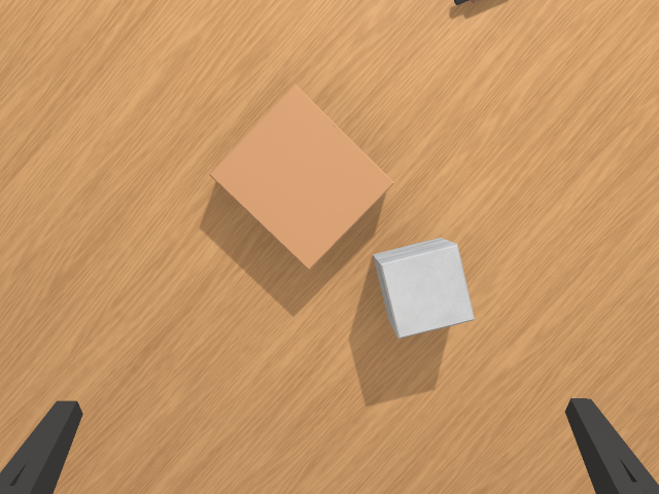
Question: Which is further off, pixel x=625, y=424 or the box located at x=302, y=177? Reply in plain English.
Answer: Pixel x=625, y=424 lies farther out.

Question: Which is further off, pixel x=506, y=416 or the block located at x=423, y=287? Reply in plain English.
Answer: Pixel x=506, y=416 lies farther out.

Question: Tell me if pixel x=491, y=302 is beyond 190 millimetres from the camera. Return a boolean.
Answer: True

Question: Depth reading at pixel x=247, y=340? A rough figure will do. Reply in plain English.
Answer: Somewhere near 361 millimetres.

Question: Can you tell how far pixel x=199, y=361 is from the camera? A rough figure will do. Reply in plain English.
Answer: That's 363 millimetres.

Question: Estimate depth: pixel x=101, y=213. A rough figure will do. Reply in plain English.
Answer: It's roughly 351 millimetres from the lens.

Question: Tell me how far into the scene pixel x=148, y=445 sits, measured from the camera. A rough figure will do. Reply in plain English.
Answer: I'd estimate 368 millimetres.

